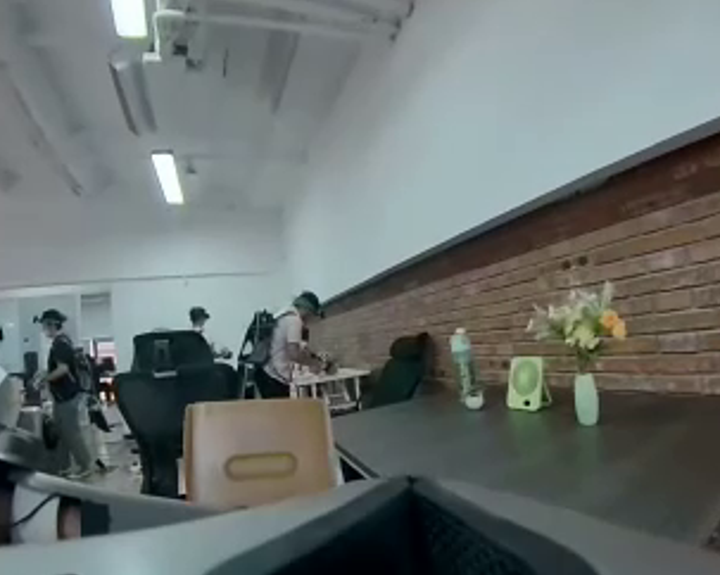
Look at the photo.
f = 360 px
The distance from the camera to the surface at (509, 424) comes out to 885mm.
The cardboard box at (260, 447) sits 185mm from the camera.
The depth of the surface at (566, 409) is 883mm.
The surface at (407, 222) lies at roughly 1942mm from the camera.
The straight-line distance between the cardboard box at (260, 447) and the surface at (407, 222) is 1840mm.
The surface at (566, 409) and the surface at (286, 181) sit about 4516mm from each other.
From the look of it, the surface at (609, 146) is 817mm from the camera.
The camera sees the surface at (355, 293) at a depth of 3103mm.
